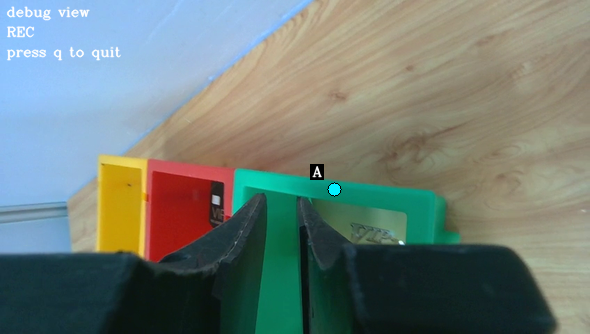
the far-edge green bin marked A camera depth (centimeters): 15
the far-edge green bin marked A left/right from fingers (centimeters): right: 3
